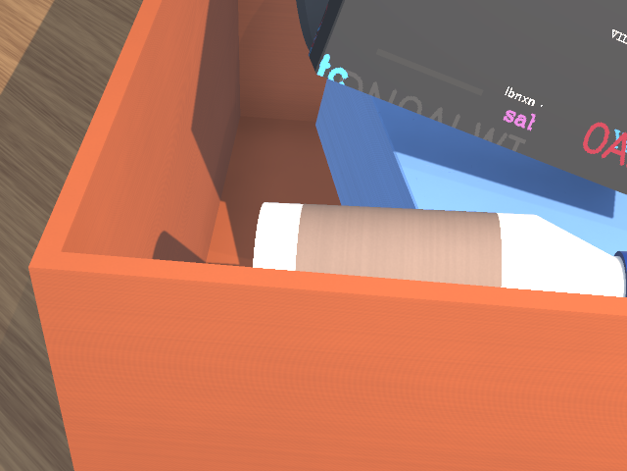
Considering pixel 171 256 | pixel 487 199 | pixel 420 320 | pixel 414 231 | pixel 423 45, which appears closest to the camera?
pixel 420 320

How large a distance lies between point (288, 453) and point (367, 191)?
0.569 feet

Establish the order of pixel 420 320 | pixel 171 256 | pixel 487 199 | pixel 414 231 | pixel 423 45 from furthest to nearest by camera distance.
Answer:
pixel 171 256 > pixel 487 199 > pixel 423 45 > pixel 414 231 > pixel 420 320

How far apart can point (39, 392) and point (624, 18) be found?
0.358 metres

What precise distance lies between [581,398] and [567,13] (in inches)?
6.34

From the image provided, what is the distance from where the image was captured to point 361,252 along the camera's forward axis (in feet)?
1.121

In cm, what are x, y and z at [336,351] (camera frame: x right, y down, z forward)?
(0.7, 3.7, 31.1)

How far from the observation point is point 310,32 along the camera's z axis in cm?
55.3

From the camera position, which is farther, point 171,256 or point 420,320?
point 171,256

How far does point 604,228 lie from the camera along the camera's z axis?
0.442 m

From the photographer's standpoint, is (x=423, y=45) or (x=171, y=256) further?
(x=171, y=256)

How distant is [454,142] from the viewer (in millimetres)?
468

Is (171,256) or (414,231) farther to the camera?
(171,256)

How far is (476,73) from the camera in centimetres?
39.5

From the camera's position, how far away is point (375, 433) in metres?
0.338

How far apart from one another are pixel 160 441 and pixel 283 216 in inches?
3.64

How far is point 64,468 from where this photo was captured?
501 millimetres

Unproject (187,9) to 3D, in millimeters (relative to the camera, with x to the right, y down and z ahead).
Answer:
(-63, -112, 483)

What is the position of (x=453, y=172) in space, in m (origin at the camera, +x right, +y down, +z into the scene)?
(0.065, -0.029, 0.450)

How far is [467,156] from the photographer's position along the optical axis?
18.17 inches

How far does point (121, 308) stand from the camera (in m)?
0.306

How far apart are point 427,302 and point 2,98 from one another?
21.33 inches

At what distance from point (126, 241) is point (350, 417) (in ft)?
0.397
